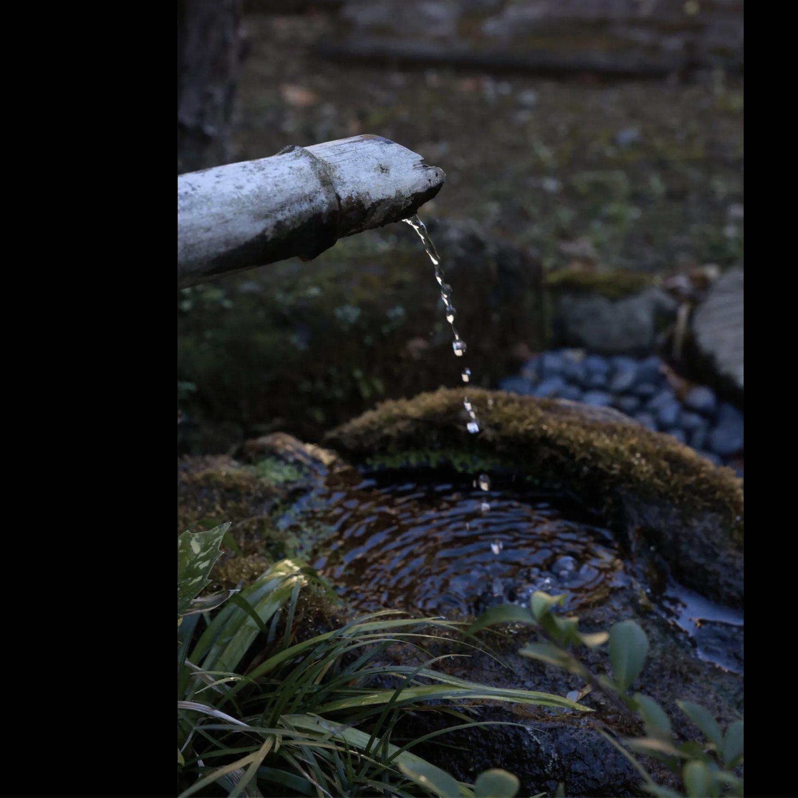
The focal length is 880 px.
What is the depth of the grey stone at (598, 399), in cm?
390.4
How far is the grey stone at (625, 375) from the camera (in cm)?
407.4
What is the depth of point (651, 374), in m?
4.082
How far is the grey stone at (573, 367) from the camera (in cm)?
411.7
